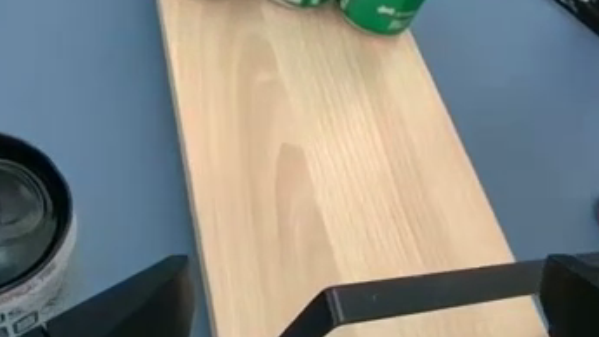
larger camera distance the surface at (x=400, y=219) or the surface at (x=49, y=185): the surface at (x=400, y=219)
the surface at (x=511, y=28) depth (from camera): 60 centimetres
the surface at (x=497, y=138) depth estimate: 49 centimetres
